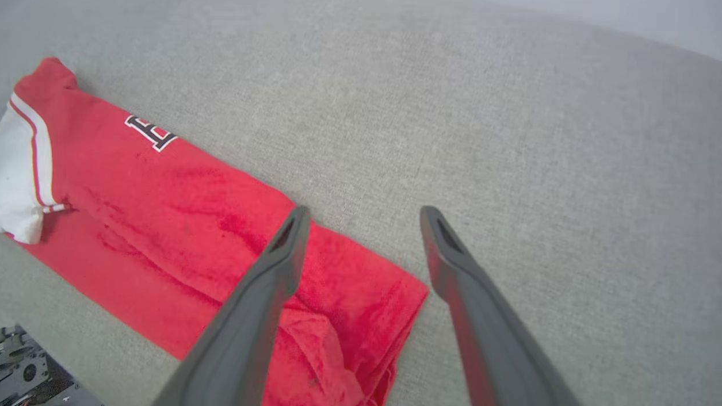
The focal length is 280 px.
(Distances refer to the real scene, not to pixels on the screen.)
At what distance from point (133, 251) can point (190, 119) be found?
122 mm

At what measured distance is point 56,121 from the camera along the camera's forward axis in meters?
0.25

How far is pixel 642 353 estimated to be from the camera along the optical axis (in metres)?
0.17

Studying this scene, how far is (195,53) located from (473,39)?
11.22 inches

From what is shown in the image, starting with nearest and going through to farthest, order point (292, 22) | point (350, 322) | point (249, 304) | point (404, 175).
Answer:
point (249, 304) < point (350, 322) < point (404, 175) < point (292, 22)

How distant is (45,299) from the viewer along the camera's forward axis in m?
0.23

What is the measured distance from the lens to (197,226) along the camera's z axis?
0.667 ft

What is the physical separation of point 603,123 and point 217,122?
32.8 centimetres

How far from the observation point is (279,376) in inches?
6.82

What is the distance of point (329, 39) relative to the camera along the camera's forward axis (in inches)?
11.08

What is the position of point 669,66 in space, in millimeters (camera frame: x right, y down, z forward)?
(294, -129, 249)

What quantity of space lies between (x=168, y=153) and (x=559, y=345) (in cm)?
31.1

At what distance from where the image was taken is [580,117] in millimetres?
227

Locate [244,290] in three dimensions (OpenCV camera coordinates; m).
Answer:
(-0.031, 0.023, 0.074)

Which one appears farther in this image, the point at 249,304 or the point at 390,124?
the point at 390,124

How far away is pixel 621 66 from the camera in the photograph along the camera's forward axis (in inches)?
9.82

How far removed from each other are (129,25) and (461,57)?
15.49 inches

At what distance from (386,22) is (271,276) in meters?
0.30

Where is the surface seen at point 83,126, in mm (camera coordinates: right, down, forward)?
(-257, -71, 250)

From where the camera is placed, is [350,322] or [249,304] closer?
[249,304]

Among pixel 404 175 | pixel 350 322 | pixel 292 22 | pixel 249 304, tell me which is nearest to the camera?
pixel 249 304

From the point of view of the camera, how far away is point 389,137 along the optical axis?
0.750ft

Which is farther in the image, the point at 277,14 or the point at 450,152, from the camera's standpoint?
the point at 277,14
